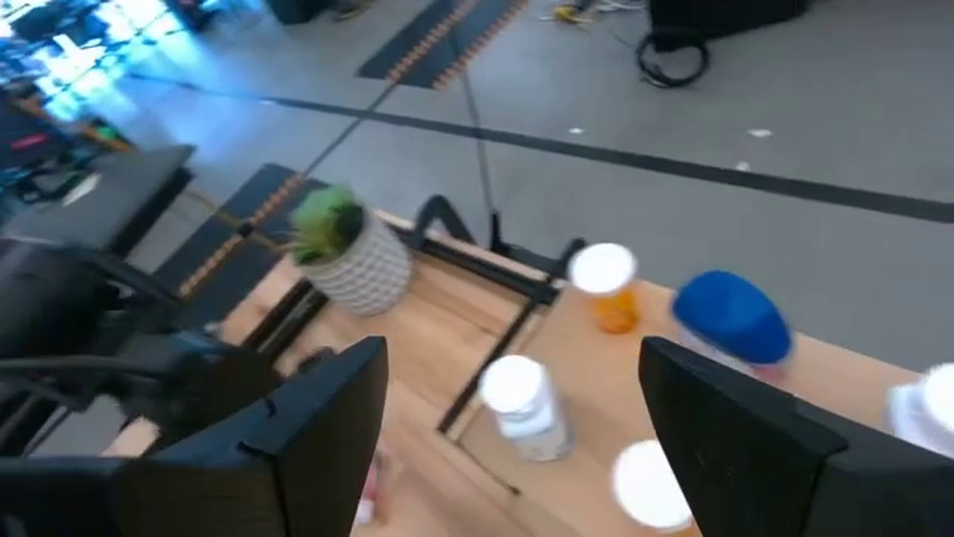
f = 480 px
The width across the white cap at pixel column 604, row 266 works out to 4.9 cm.
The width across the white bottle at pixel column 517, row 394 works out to 4.2 cm.
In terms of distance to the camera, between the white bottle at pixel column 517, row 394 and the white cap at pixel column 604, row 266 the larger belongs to the white cap.
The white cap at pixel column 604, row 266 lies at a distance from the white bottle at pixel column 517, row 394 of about 12.0 cm.
